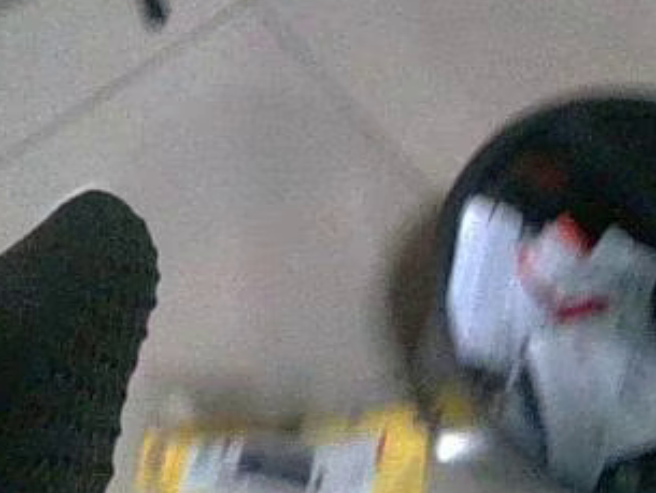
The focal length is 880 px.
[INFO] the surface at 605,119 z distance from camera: 53.6 centimetres.
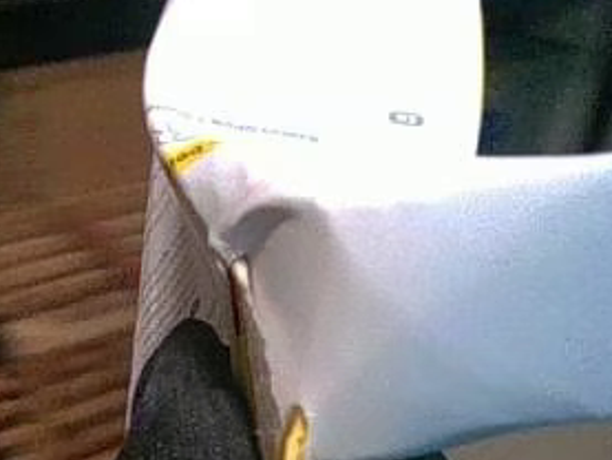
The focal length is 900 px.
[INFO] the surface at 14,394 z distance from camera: 94.1 centimetres.
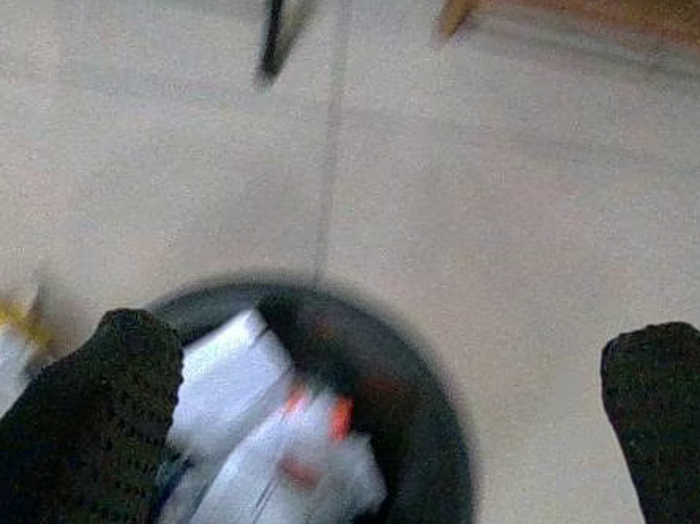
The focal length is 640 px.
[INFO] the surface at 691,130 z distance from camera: 80.4 centimetres.
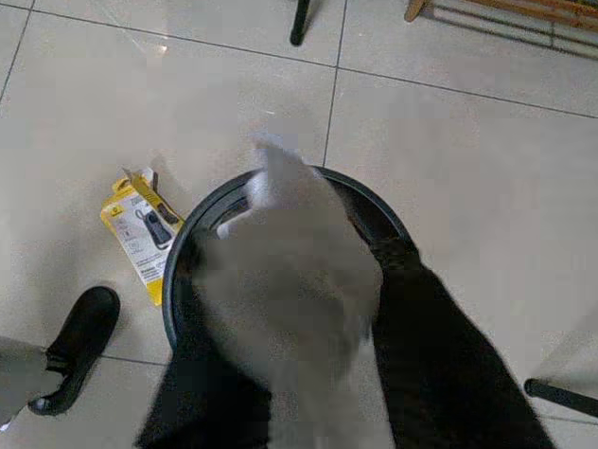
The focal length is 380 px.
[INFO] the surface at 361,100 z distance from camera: 67.1 centimetres.
